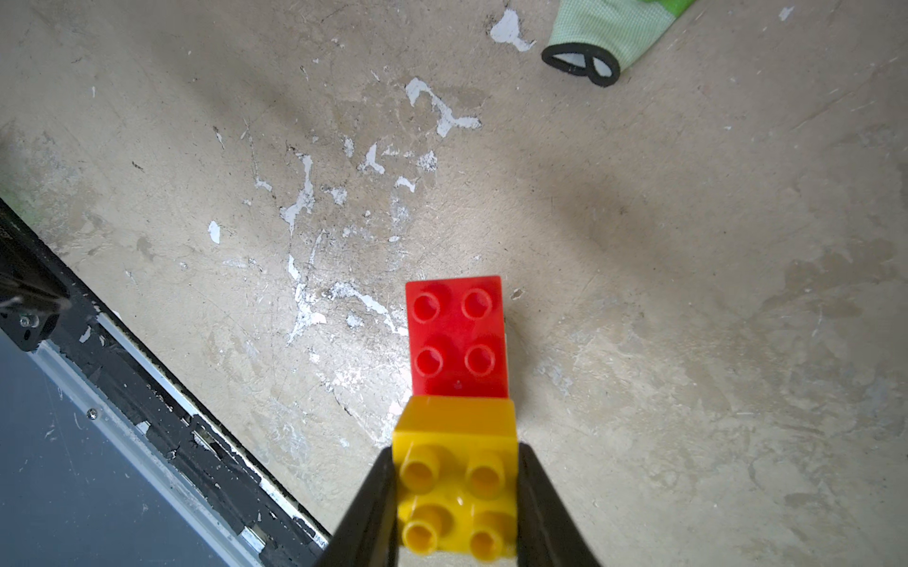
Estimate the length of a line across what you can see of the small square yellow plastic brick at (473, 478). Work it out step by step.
Physical size ≈ 2.9 cm
Edge pixels: (397, 477), (516, 479)
Size in pixels = sqrt((516 - 397)^2 + (479 - 477)^2) = 119 px
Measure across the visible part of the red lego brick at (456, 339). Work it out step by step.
Physical size ≈ 3.1 cm
Edge pixels: (409, 343), (504, 336)
Size in pixels = sqrt((504 - 409)^2 + (343 - 336)^2) = 95 px
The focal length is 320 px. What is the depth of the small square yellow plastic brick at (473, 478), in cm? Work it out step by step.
Depth = focal length * physical size / size in pixels = 320 * 2.9 / 119 = 7.8 cm
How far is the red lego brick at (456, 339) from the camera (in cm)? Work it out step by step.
Depth = focal length * physical size / size in pixels = 320 * 3.1 / 95 = 10.4 cm
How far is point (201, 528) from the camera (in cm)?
29.4
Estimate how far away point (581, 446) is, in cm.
23.2
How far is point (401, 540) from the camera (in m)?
0.085
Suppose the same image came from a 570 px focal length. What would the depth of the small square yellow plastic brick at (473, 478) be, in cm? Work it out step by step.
Depth = focal length * physical size / size in pixels = 570 * 2.9 / 119 = 13.9 cm
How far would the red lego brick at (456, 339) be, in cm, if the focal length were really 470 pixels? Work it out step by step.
Depth = focal length * physical size / size in pixels = 470 * 3.1 / 95 = 15.3 cm
